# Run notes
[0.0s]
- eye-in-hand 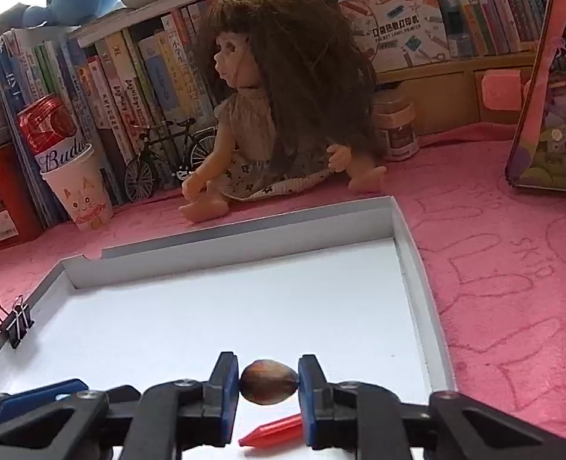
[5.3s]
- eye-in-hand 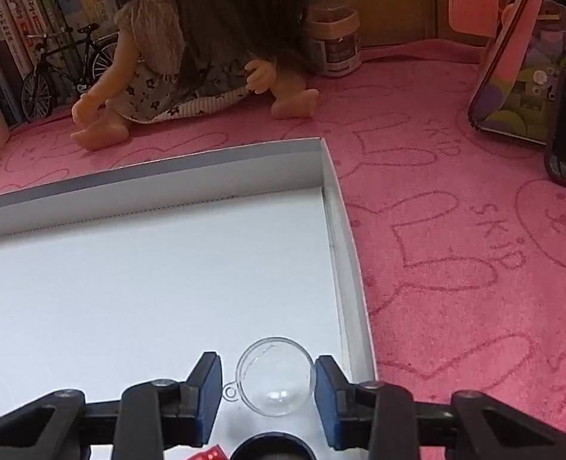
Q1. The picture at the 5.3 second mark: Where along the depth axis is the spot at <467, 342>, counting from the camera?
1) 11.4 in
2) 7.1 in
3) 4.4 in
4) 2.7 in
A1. 2

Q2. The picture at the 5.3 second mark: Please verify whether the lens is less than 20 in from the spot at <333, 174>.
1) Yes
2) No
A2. 1

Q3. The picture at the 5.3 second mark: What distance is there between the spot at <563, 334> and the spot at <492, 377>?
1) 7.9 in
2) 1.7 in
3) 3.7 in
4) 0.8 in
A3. 2

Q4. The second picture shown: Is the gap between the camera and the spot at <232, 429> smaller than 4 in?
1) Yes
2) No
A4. 2

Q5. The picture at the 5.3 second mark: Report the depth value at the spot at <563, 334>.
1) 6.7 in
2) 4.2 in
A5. 1

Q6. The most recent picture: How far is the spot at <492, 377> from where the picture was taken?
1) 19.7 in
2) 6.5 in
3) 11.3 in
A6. 2

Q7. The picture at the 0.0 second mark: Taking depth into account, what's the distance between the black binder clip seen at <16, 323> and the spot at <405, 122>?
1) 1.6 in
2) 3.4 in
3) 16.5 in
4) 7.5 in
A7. 3

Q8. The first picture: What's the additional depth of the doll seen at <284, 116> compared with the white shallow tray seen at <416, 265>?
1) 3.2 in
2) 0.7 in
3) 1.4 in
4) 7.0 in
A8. 4

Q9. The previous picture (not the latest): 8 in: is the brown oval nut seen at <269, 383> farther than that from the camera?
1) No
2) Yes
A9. 1

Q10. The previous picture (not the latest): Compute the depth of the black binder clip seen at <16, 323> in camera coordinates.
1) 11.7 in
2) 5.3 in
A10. 1

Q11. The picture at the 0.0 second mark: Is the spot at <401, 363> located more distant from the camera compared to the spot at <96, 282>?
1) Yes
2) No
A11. 2

